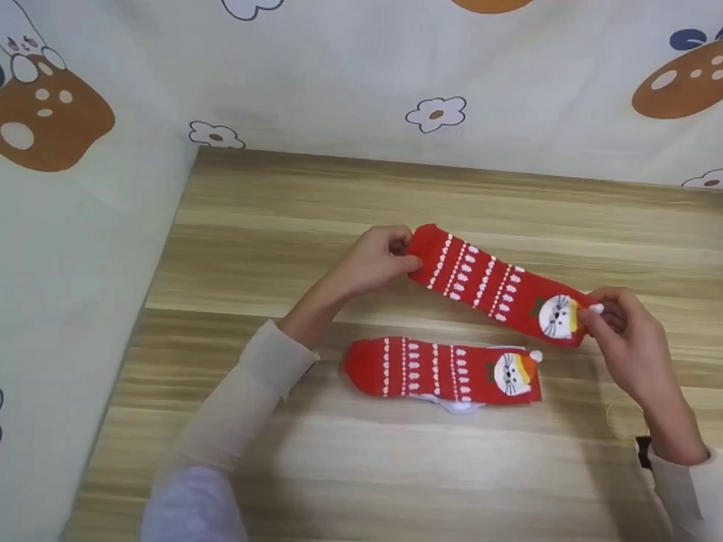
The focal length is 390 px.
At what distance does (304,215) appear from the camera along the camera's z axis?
2.176ft

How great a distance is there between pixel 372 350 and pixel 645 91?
1.623 ft

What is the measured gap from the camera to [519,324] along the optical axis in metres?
0.499

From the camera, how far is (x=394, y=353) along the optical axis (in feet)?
1.769

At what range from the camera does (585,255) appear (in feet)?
2.033

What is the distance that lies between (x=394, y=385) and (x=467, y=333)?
0.136 m

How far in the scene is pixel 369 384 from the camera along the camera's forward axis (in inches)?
20.48

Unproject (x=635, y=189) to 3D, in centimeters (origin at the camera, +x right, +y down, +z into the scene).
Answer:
(48.4, -14.4, 64.6)

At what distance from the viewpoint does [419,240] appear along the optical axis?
508mm

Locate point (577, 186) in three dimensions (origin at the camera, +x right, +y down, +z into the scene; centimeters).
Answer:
(37.9, -14.8, 65.1)

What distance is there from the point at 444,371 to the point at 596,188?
1.402 feet

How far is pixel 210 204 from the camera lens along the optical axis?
0.679m

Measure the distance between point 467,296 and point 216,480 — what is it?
35.0 cm

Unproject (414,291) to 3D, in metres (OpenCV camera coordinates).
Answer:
(0.085, 0.033, 0.613)

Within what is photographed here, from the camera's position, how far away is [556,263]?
61.7cm

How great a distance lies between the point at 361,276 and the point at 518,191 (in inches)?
14.42

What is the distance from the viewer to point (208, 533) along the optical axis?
0.340m

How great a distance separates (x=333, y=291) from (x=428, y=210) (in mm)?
279
